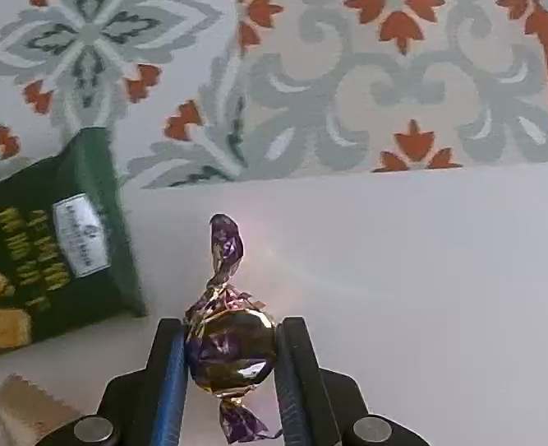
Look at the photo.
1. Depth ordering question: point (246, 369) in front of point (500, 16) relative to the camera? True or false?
True.
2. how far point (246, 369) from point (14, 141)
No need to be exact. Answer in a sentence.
They're about 97 millimetres apart.
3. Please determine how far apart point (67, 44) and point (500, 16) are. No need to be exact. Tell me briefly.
Somewhere around 131 millimetres.
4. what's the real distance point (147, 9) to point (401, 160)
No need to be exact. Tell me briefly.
~85 millimetres
